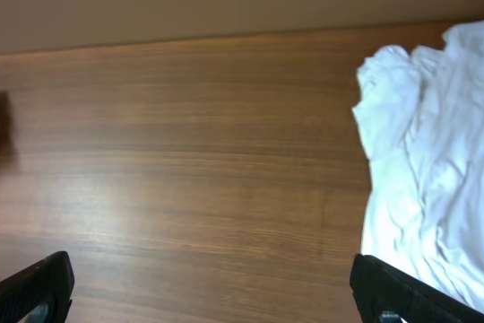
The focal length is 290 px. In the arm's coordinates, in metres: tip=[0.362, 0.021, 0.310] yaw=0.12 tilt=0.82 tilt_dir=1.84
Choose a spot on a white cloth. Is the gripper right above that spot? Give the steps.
White cloth: at (430, 111)
Going straight down, the gripper lands at: (254, 273)
Offset right in the picture: about 0.257 m
Offset up in the picture: about 0.214 m
Picture right, in the arm's axes = (cos(yaw), sin(yaw)) = (cos(0.12), sin(0.12)) = (0.993, 0.120)
Picture up, in the arm's axes = (-sin(yaw), cos(yaw)) = (-0.120, 0.993)
Move = offset right * picture right + offset up * picture up = 0.257 * (0.993, 0.120) + 0.214 * (-0.120, 0.993) = (0.230, 0.243) m
Target = tip + move = (0.362, 0.021) + (0.230, 0.243) = (0.592, 0.264) m
Distance to move = sqrt(0.230^2 + 0.243^2) = 0.335 m
Lined up (within 0.02 m)? 0.335 >= 0.02, so no
